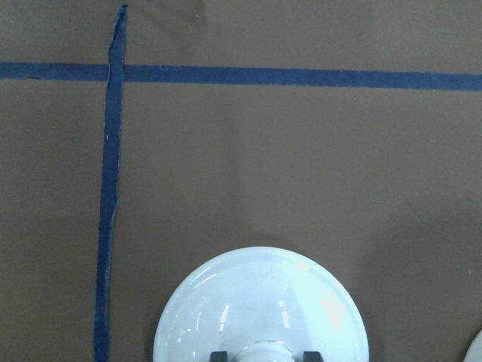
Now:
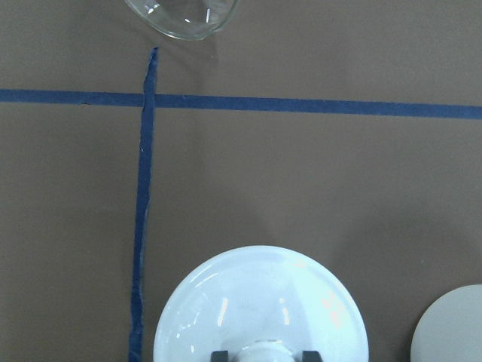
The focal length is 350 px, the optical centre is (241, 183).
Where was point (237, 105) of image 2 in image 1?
[230, 78]
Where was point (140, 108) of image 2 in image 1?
[104, 83]
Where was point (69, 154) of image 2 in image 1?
[13, 144]
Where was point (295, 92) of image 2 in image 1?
[304, 60]
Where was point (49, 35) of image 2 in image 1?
out of view
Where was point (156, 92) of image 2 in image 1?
[125, 62]
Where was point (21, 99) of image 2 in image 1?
out of view
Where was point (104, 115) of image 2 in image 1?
[57, 93]
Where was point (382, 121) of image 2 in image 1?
[416, 96]
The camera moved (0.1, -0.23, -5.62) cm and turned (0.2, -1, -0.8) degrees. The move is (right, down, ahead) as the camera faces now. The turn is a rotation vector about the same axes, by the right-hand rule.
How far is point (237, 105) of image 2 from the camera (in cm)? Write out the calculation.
In image 1: (230, 78)
Lens distortion: small
Corrected for the turn = (230, 78) rotated by (-0.2, 1, 0.8) degrees = (238, 79)
Parallax in y = 79 - 105 = -26 px
Pixels from centre = 79 - 183 = -104 px
Depth = (focal length * move down - pixels from centre * move ahead) / parallax = (350 * (-0.23) - (-104) * (-5.62)) / (-26) = (-80.5 - 584.48) / (-26) = -664.98 / (-26) = 25.6 cm
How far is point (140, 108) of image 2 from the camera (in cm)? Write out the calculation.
In image 1: (104, 83)
Lens distortion: small
Corrected for the turn = (104, 83) rotated by (-0.2, 1, 0.8) degrees = (113, 83)
Parallax in x = 113 - 140 = -27 px
Pixels from centre = 113 - 241 = -128 px
Depth = (focal length * move right - pixels from centre * move ahead) / parallax = (350 * 0.1 - (-128) * (-5.62)) / (-27) = (35 - 719.36) / (-27) = -684.36 / (-27) = 25.3 cm
